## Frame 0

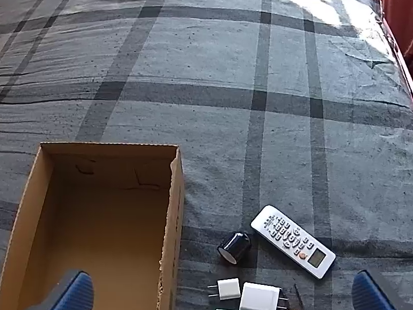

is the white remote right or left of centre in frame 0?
right

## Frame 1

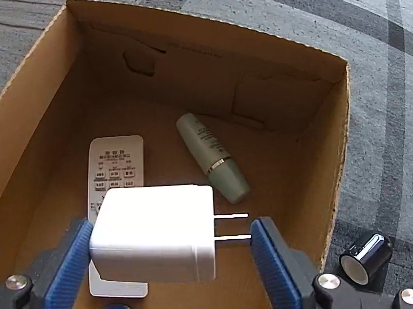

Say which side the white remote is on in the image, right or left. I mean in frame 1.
left

